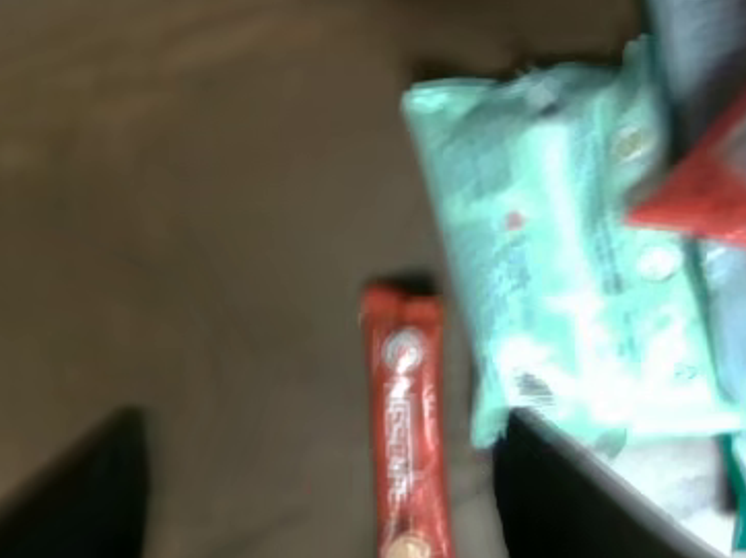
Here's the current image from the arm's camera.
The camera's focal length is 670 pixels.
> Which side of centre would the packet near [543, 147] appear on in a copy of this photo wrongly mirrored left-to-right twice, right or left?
right
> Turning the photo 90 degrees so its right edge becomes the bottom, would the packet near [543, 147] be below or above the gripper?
below
